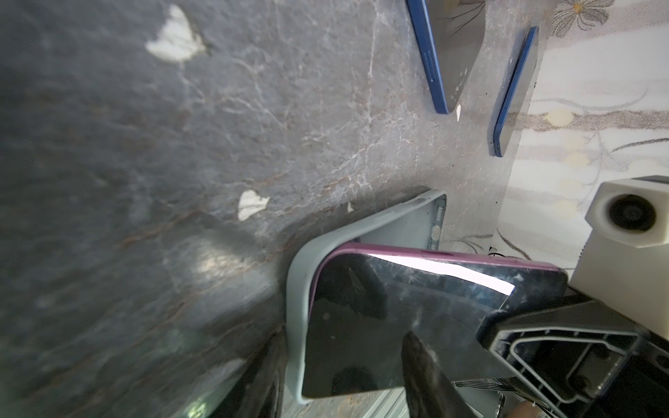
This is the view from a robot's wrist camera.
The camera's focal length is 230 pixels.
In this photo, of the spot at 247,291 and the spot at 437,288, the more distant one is the spot at 437,288.
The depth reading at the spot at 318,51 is 0.08 metres.
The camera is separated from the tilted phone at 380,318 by 0.10 metres.
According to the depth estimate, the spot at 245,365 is 0.09 metres from the camera.
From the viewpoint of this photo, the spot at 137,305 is 0.06 metres away.
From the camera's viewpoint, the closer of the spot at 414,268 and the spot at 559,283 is the spot at 414,268.
